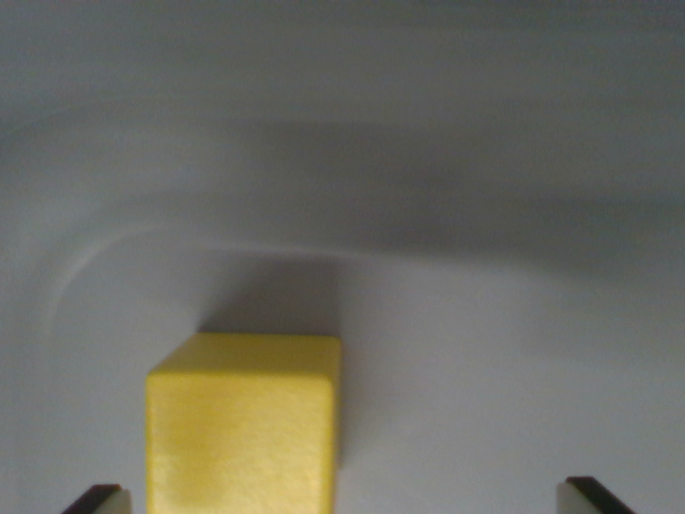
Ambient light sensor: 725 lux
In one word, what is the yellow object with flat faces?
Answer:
Block
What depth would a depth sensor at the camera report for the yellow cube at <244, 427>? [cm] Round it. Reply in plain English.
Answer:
Roughly 15 cm from the viewpoint.
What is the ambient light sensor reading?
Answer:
The ambient light sensor reads 725 lux.
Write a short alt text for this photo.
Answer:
A robot gripper's view of a yellow block on a smooth grey surface with a raised, curved edge.
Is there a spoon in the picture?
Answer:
No, there isn't.
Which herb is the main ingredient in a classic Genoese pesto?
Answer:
Basil
